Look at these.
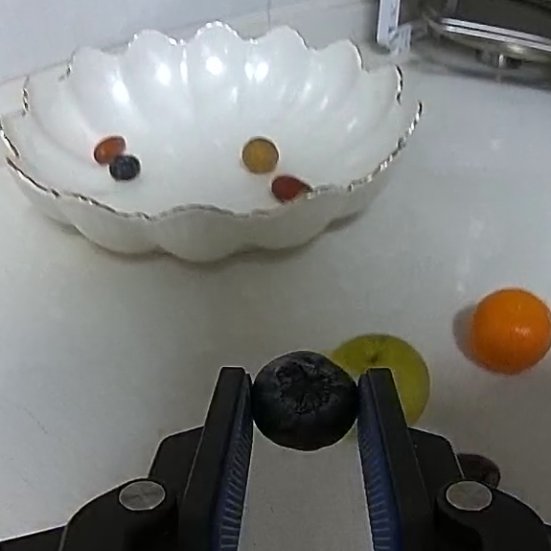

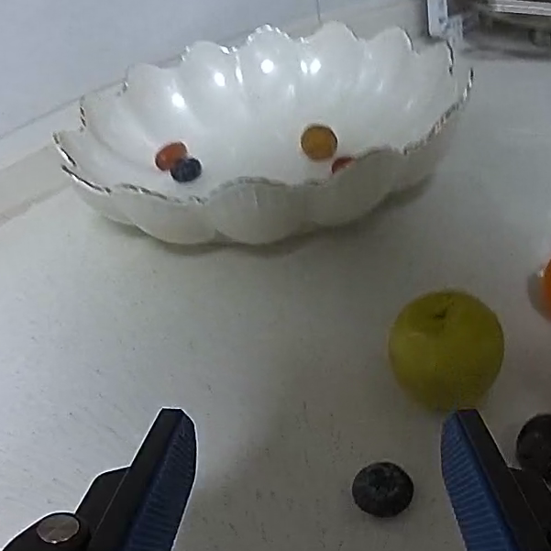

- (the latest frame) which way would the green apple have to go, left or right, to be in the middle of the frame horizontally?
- Left.
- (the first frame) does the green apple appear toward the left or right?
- Right.
